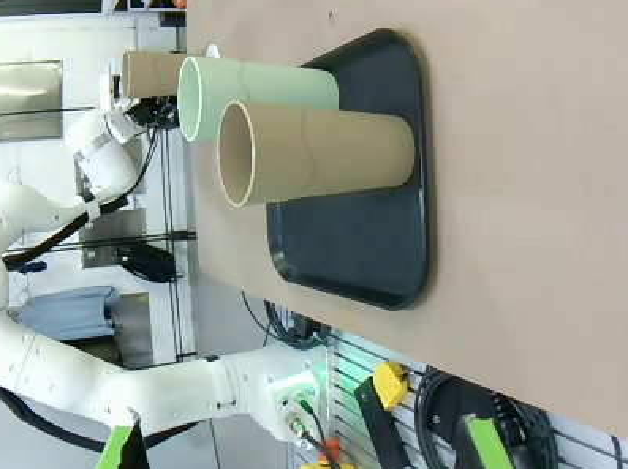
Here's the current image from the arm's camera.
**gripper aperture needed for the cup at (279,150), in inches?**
2.8 in.

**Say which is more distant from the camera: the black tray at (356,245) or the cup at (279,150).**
The black tray.

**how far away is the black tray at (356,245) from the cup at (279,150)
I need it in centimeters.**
20.4 cm.

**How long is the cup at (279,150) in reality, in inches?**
6.8 in.

